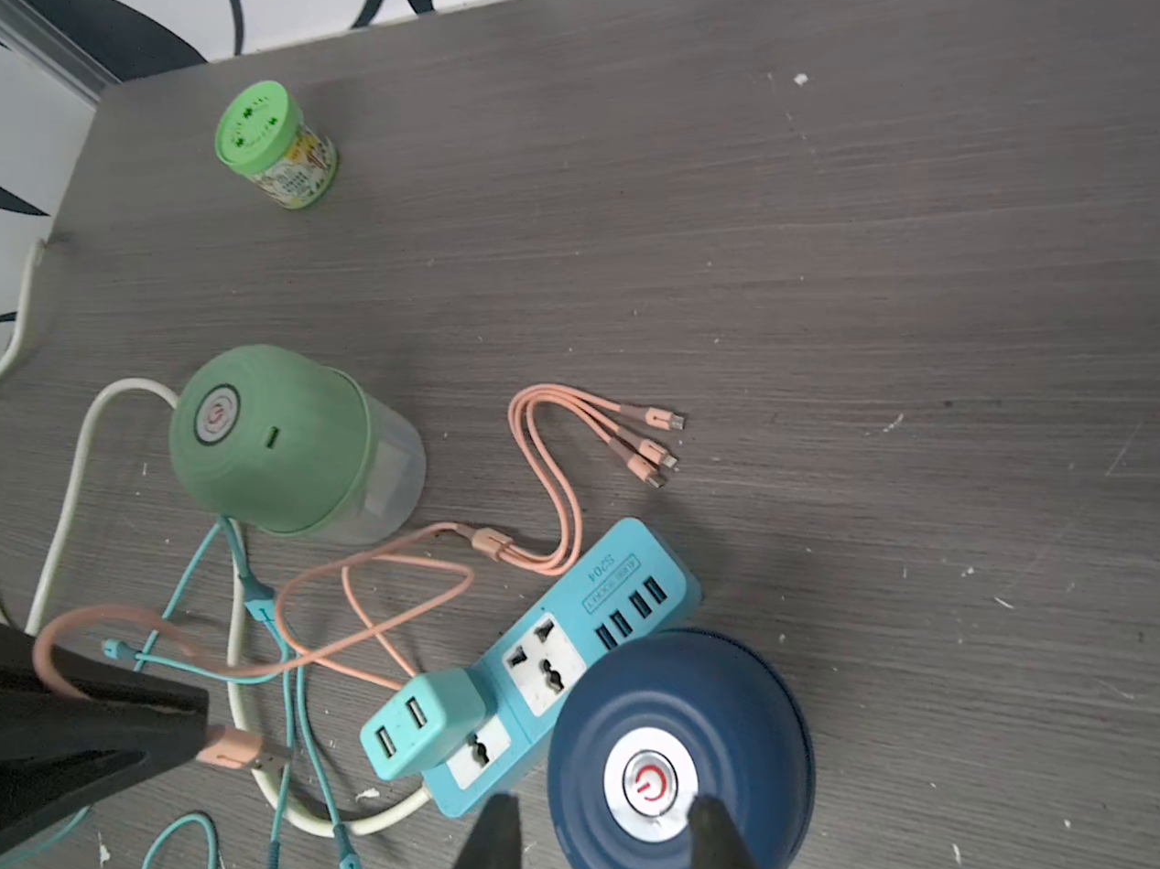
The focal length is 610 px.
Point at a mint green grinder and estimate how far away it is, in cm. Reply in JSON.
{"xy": [295, 455], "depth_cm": 28.8}
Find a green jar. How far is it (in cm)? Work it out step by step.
Pixel: (271, 146)
Endpoints: (247, 177), (304, 121)
Apparent span = sqrt((304 - 247)^2 + (177 - 121)^2) = 80 px
Physical span ≈ 5.7 cm
Distance = focal length * physical span / apparent span = 610 * 5.7 / 80 = 43.5 cm
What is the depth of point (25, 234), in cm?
62.2
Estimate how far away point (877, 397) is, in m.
0.31
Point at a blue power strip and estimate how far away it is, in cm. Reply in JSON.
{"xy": [631, 593], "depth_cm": 28.9}
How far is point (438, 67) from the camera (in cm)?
48.4
